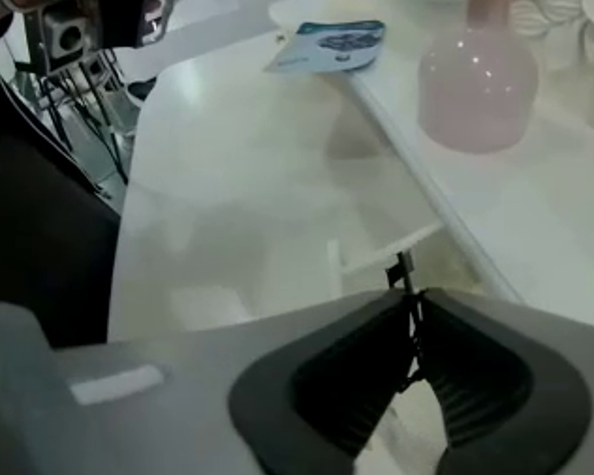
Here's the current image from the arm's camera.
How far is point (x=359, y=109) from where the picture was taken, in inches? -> That's 13.2 inches.
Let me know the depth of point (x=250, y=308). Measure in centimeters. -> Point (x=250, y=308) sits about 24.6 centimeters away.
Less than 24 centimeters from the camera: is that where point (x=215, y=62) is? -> no
